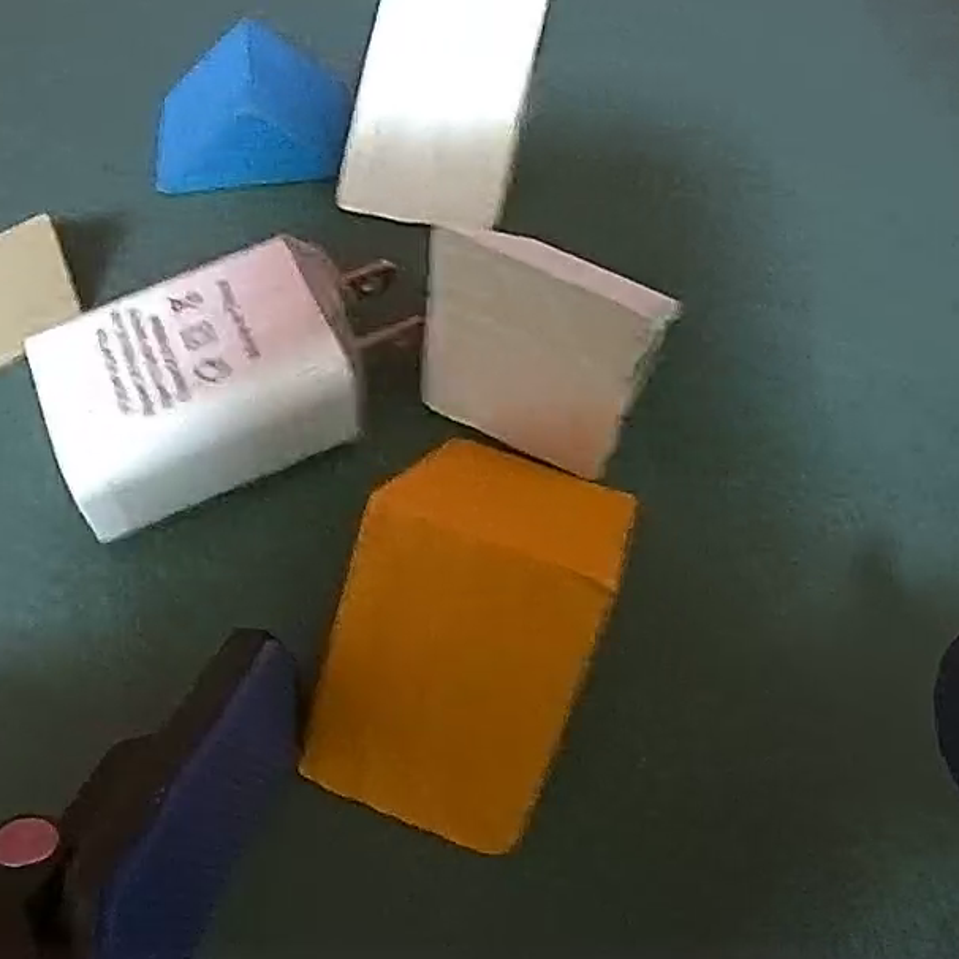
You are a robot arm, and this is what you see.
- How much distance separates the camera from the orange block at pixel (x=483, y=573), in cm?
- Approx. 10.7 cm.
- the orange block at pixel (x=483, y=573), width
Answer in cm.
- Approx. 3.0 cm.
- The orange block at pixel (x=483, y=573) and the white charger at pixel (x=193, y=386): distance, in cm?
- Approx. 4.9 cm.
